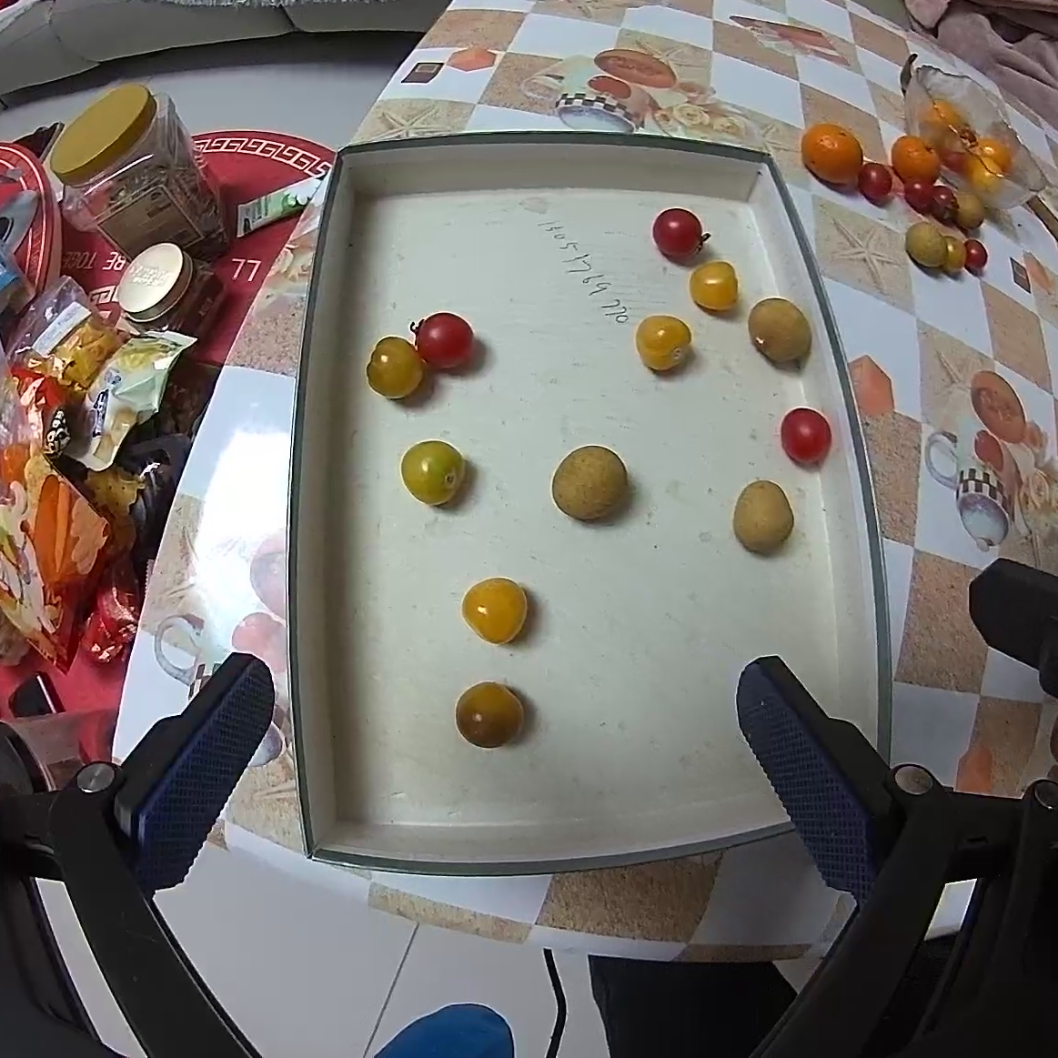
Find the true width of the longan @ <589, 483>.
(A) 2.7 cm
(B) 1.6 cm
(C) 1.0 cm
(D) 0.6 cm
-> (A)
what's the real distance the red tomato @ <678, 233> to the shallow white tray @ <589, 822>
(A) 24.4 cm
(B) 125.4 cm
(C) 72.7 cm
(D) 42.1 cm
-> (A)
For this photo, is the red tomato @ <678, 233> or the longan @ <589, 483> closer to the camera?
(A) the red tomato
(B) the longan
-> (B)
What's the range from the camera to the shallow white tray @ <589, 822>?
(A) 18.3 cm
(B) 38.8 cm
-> (A)
